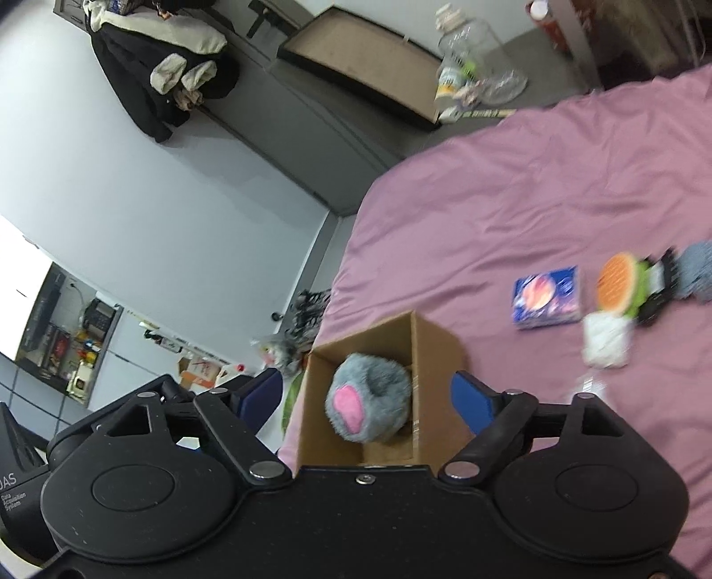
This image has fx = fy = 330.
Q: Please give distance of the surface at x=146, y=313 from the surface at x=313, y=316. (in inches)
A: 27
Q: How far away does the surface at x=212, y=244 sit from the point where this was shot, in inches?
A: 51
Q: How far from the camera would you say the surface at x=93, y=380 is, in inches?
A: 66
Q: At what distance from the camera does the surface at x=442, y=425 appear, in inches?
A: 10
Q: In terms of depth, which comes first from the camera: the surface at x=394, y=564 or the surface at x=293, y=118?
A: surface at x=394, y=564
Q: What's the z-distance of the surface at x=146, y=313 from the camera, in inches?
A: 43
